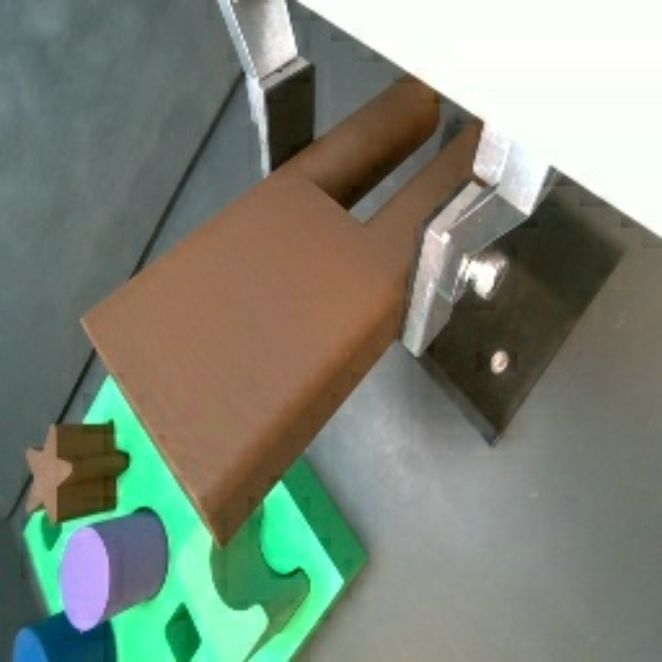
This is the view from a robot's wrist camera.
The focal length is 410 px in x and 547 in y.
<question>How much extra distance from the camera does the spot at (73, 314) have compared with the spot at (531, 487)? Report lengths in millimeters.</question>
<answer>Around 157 mm.</answer>
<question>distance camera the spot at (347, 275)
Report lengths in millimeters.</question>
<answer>Around 127 mm.</answer>
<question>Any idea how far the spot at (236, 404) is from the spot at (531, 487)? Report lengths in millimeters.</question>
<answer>Around 223 mm.</answer>
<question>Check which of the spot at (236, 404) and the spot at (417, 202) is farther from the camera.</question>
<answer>The spot at (417, 202).</answer>
